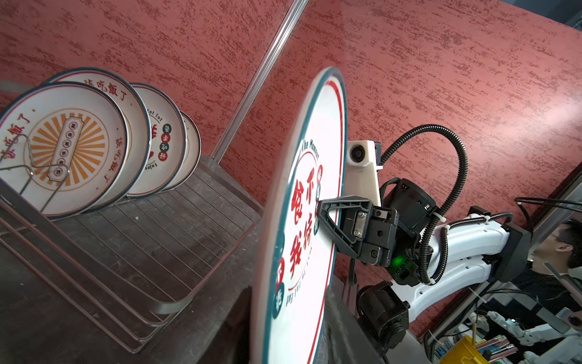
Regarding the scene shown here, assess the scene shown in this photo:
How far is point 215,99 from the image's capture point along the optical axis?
773 millimetres

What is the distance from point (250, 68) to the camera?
82.3 cm

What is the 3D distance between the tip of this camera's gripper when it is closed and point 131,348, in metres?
0.262

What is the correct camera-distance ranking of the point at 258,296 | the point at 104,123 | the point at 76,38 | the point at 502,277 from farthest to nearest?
the point at 76,38 > the point at 502,277 > the point at 104,123 > the point at 258,296

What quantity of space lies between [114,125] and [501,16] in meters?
1.006

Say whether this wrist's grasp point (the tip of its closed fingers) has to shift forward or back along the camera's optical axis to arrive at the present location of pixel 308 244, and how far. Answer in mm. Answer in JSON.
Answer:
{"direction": "forward", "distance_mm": 64}

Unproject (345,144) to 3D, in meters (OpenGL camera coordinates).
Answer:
(0.063, 0.038, -0.226)

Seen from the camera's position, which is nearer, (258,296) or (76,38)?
(258,296)

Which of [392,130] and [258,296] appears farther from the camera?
[392,130]

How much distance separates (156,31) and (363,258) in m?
0.652

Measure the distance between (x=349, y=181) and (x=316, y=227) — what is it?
0.113 meters

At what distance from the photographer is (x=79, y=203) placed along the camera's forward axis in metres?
0.271

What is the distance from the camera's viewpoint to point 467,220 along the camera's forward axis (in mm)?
384

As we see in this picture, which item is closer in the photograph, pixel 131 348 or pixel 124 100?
pixel 131 348

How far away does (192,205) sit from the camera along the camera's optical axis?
0.527 m

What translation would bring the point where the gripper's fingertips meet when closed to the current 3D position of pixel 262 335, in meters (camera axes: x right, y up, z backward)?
(-0.007, 0.006, 0.031)

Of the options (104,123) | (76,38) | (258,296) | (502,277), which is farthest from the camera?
(76,38)

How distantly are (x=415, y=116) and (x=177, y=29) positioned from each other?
75.3 centimetres

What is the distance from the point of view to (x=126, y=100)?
305 millimetres

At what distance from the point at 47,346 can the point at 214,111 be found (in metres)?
0.731

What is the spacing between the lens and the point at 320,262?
19.6 centimetres

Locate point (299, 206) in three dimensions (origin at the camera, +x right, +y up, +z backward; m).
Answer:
(0.007, -0.015, -0.133)

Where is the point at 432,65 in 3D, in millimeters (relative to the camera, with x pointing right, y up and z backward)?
(469, 352, -667)

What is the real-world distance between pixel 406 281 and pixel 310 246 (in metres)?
0.231

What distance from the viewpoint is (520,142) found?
588mm

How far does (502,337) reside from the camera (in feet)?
1.904

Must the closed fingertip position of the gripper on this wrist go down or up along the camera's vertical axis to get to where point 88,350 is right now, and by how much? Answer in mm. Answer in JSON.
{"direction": "down", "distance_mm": 114}
